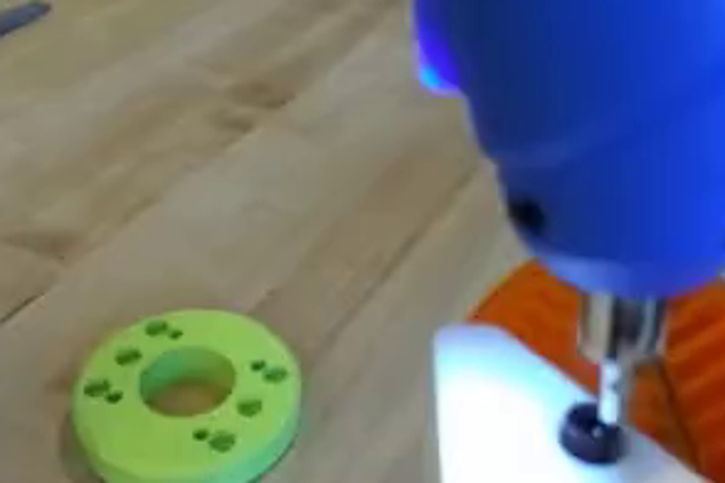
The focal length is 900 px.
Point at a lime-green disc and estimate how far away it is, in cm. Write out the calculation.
Position in the image: (188, 383)
Edge pixels: (72, 406), (299, 406)
Apparent size = 299 - 72 = 227 px
Real size ≈ 8.6 cm
Distance = focal length · real size / apparent size = 900 · 8.6 / 227 = 34.1 cm
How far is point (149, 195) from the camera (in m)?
0.491
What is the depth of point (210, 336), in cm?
37.8
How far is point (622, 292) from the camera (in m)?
0.101
